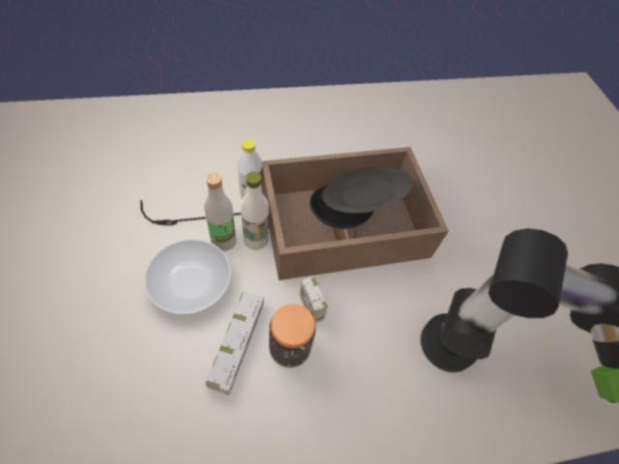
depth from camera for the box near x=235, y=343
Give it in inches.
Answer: 33.3
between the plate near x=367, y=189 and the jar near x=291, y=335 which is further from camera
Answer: plate
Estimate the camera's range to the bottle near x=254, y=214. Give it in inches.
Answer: 35.1
